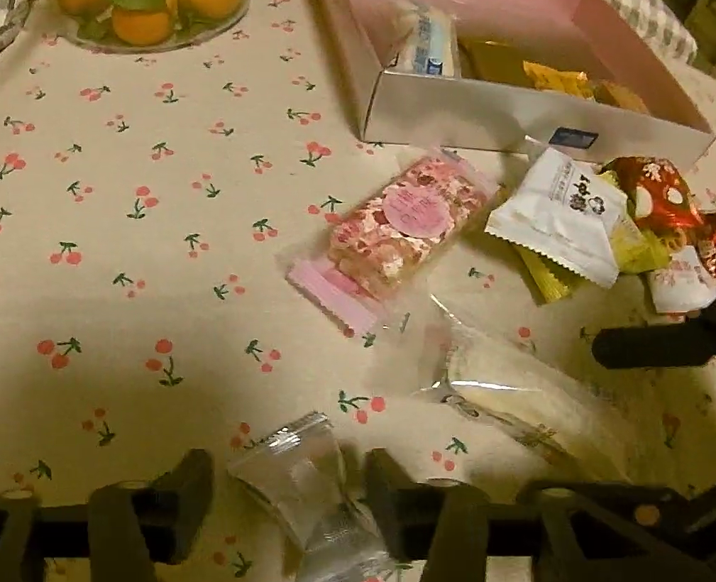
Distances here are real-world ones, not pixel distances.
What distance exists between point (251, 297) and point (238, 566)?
101 mm

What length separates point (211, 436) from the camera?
0.171m

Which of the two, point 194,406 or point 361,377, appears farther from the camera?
point 361,377

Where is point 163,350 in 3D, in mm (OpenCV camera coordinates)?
(-71, 21, 183)

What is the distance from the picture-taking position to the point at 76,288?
18.6cm

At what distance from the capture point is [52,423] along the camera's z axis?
15.7cm

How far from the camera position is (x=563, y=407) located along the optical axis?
0.185m

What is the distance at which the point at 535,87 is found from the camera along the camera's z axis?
31.2cm

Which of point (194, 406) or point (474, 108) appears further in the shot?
point (474, 108)

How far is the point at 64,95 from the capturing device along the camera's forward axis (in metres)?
0.242

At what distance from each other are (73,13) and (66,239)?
168 millimetres

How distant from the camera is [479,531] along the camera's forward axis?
81mm

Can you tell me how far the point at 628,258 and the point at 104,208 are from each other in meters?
0.247

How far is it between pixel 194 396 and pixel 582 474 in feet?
0.504

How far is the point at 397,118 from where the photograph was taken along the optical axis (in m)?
0.252

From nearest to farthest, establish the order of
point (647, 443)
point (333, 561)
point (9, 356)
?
1. point (333, 561)
2. point (9, 356)
3. point (647, 443)

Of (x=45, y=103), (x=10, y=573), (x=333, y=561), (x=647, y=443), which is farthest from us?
(x=45, y=103)

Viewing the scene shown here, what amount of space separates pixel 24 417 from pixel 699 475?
293mm

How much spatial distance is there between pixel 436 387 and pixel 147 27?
245 millimetres

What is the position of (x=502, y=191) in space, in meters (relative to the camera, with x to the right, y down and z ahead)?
(0.077, -0.053, 0.268)

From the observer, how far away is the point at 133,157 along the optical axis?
0.746 feet

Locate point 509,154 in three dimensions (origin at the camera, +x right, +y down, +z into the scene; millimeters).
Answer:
(87, -78, 286)

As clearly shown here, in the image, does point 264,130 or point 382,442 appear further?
point 264,130
